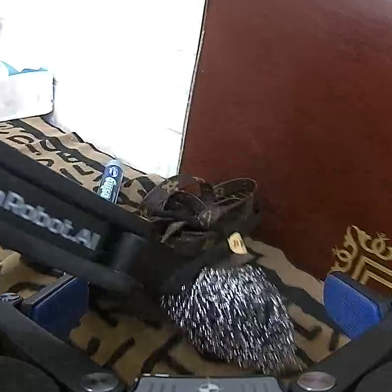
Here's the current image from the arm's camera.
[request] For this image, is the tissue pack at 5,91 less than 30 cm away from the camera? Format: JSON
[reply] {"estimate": false}
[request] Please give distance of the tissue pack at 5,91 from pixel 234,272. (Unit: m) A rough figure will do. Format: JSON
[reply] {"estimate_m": 0.37}
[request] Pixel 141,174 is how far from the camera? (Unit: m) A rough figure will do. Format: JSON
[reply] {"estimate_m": 0.36}
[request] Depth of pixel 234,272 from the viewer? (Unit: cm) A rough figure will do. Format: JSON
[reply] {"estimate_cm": 19}
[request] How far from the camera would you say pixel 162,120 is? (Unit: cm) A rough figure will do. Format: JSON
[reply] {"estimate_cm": 36}
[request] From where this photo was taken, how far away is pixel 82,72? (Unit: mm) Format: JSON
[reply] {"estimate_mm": 429}
